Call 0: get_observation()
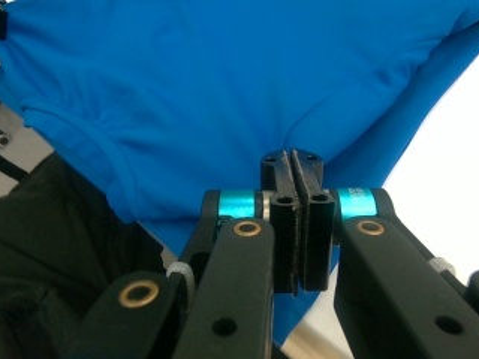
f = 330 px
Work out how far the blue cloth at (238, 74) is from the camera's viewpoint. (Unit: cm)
19.2 centimetres
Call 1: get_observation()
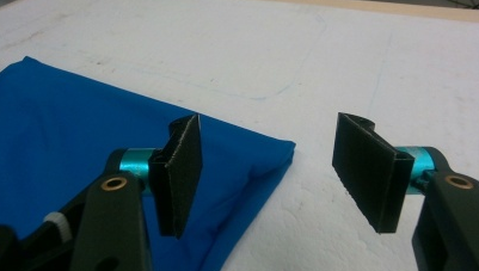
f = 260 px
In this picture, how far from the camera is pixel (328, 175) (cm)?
17.4 centimetres
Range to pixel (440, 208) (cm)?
6.1 centimetres
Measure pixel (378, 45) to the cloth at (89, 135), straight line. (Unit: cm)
29.2 centimetres
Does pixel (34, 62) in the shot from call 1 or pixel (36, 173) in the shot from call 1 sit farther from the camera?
pixel (34, 62) in the shot from call 1
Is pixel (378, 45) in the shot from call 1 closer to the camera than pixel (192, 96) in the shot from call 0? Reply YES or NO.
NO
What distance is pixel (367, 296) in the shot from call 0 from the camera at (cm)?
6.1 centimetres
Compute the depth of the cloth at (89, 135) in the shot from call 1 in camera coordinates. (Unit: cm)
22.5 centimetres
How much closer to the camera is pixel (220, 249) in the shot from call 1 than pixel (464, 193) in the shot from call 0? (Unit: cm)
2.8 centimetres
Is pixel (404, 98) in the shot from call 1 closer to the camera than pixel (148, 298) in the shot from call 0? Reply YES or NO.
NO
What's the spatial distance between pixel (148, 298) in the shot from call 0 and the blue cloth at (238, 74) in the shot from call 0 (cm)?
16.0 centimetres
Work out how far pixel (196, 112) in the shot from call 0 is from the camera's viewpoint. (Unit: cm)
18.7 centimetres
